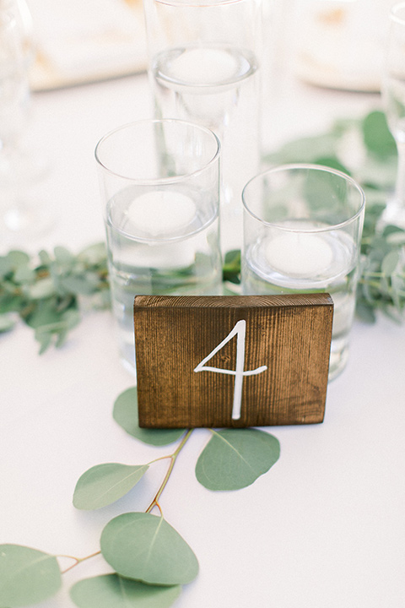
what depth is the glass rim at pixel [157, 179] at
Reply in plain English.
The camera is 670mm from the glass rim at pixel [157, 179].
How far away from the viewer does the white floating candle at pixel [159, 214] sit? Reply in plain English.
698mm.
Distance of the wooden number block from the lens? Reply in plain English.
678mm.
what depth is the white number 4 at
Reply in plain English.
Close to 680mm.
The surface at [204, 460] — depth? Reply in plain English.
It's roughly 684mm from the lens.
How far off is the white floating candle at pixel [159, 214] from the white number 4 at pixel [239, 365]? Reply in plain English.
The distance is about 123mm.
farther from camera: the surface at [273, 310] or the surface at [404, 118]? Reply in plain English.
That's the surface at [404, 118].
